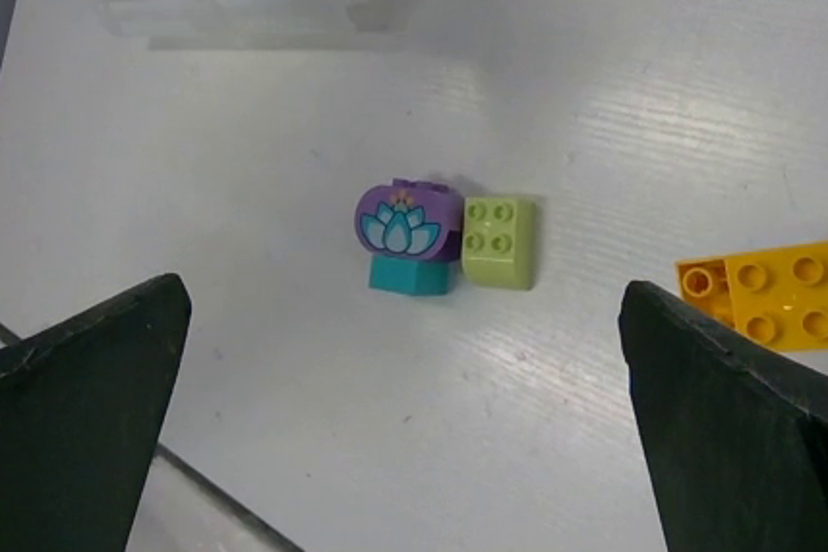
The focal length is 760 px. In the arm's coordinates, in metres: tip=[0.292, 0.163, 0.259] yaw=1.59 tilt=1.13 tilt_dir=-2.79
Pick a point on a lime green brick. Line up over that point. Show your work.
Lime green brick: pixel (500, 225)
Going straight down, the gripper lands at: (721, 308)
Error right in the picture ≈ -0.102 m
Error up in the picture ≈ 0.042 m
Picture right, in the arm's axes = (cos(yaw), sin(yaw)) = (cos(1.59), sin(1.59)) = (-0.019, 1.000)
Picture up, in the arm's axes = (-sin(yaw), cos(yaw)) = (-1.000, -0.019)
Move = error right × picture right + error up × picture up = -0.102 × (-0.019, 1.000) + 0.042 × (-1.000, -0.019) = (-0.040, -0.103) m
Goal = tip + move = (0.292, 0.163) + (-0.040, -0.103) = (0.252, 0.060) m
Length of the move = √((-0.040)² + (-0.103)²) = 0.110 m
Lined up to begin with (within 0.02 m)? 0.110 ≥ 0.02, so no
